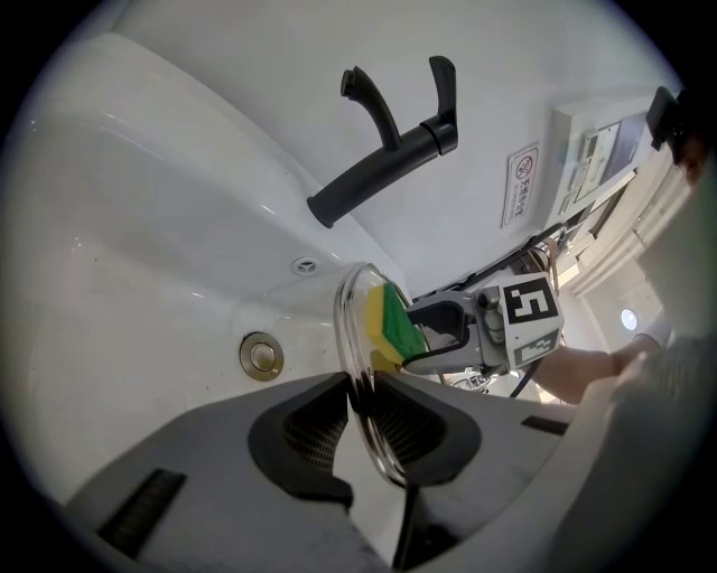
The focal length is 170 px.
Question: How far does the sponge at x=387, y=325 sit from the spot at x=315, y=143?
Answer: 24.8 centimetres

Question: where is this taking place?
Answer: it's over a shiny white sink basin.

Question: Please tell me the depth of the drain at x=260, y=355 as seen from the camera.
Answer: 17.9 centimetres

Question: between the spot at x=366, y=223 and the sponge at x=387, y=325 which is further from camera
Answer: The spot at x=366, y=223

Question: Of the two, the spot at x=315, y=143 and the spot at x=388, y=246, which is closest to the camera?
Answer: The spot at x=315, y=143

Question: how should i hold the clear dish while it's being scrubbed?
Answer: firmly by the rim

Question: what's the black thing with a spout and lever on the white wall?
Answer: a faucet

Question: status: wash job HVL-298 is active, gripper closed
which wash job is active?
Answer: HVL-298

